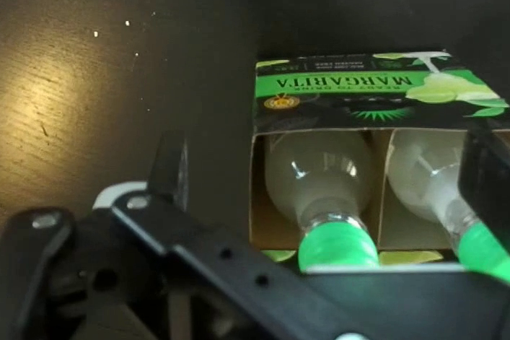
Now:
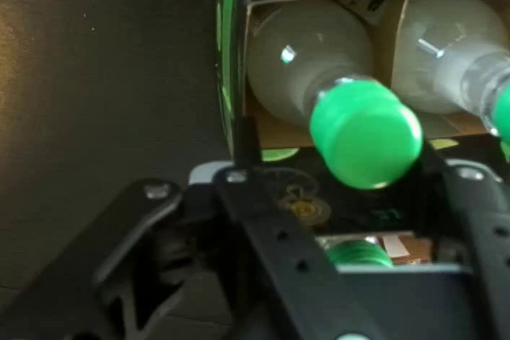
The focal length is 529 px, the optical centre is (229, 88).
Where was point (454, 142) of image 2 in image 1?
[439, 255]
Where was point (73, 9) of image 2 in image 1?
[133, 93]
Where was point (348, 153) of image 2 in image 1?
hidden
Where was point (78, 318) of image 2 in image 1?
on the gripper
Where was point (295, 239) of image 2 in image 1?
on the gripper
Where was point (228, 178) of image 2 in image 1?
on the gripper
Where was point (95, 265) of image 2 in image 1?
on the gripper
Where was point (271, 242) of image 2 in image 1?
on the gripper
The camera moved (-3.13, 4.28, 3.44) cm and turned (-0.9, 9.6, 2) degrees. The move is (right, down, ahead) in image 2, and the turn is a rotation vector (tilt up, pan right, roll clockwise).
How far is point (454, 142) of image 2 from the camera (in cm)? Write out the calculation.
Match in image 1: (439, 255)
Lens distortion: small
Without the rotation = (439, 255) rotated by (0.9, -9.6, -2) degrees = (346, 232)
Disparity in x = 346 - 454 = -108 px
Pixels from centre = 346 - 229 = 117 px
Depth = (focal length * move right - pixels from centre * move ahead) / disparity = (529 * (-3.13) - 117 * 3.44) / (-108) = (-1655.77 - 402.48) / (-108) = -2058.25 / (-108) = 19.1 cm
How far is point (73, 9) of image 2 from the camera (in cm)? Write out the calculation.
Match in image 1: (133, 93)
Lens distortion: small
Without the rotation = (133, 93) rotated by (0.9, -9.6, -2) degrees = (38, 90)
Disparity in y = 90 - 9 = 81 px
Pixels from centre = 90 - 88 = 2 px
Depth = (focal length * move down - pixels from centre * move ahead) / disparity = (529 * 4.28 - 2 * 3.44) / 81 = (2264.12 - 6.88) / 81 = 2257.24 / 81 = 27.9 cm
